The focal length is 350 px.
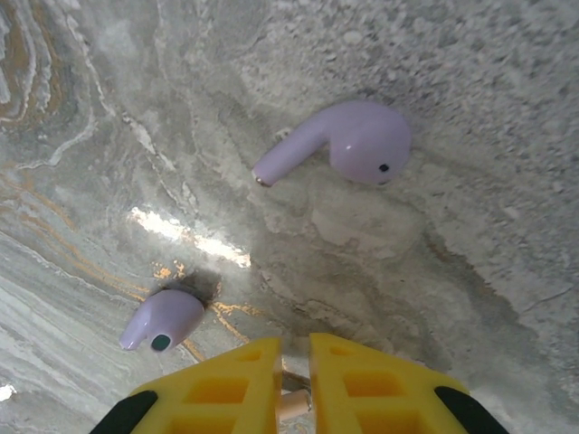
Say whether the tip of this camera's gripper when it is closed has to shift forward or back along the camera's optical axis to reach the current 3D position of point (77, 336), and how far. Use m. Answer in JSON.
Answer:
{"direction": "forward", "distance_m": 0.021}

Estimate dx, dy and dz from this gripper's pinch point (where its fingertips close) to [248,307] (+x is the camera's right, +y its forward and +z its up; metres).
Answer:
(-0.013, 0.002, 0.011)

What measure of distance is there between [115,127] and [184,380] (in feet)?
0.199

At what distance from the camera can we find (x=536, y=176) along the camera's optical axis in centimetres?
7.0

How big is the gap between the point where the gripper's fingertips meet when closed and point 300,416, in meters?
0.027

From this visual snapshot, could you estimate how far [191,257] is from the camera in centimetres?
9.4

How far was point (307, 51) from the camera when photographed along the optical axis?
71 millimetres

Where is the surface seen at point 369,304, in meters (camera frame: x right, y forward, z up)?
(0.019, 0.087, -0.022)

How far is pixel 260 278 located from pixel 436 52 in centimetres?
6.4

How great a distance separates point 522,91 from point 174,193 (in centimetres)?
7.8

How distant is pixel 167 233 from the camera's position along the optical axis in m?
0.093

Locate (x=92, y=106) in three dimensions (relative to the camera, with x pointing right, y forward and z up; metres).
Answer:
(-0.048, 0.085, 0.027)

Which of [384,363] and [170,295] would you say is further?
[170,295]

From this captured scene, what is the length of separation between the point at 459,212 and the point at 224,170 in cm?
5.3

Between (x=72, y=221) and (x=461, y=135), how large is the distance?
0.101 metres

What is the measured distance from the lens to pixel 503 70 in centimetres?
6.5

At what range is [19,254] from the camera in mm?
107

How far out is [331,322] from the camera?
92mm

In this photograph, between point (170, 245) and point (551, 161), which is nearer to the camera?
point (551, 161)

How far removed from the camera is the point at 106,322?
4.30 inches

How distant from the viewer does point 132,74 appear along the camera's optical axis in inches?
3.17

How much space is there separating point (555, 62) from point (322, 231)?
0.055 metres

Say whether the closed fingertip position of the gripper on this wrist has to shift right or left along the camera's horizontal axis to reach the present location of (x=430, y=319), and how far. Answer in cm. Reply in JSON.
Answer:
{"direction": "right", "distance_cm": 3.3}

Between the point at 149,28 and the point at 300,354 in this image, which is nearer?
the point at 149,28

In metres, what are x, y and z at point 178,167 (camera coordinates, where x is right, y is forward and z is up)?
(-0.027, 0.086, 0.012)
